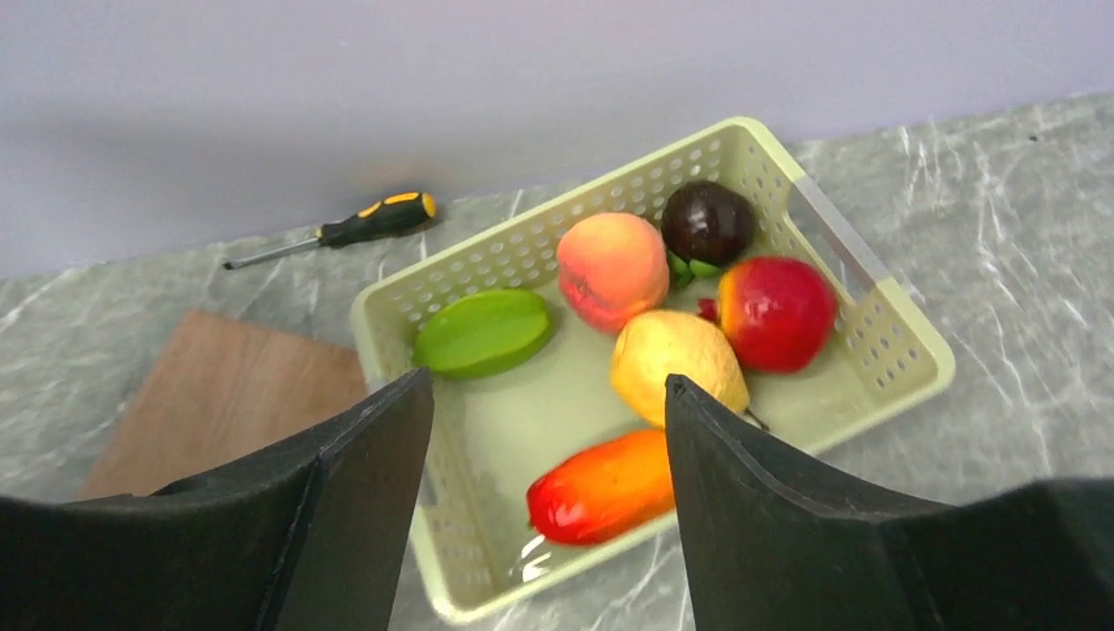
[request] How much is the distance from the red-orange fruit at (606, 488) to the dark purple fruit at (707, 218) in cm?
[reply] 18.4 centimeters
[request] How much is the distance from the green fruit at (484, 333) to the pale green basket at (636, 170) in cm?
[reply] 14.9 centimeters
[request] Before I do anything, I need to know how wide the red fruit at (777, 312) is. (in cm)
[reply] 7.0 centimeters
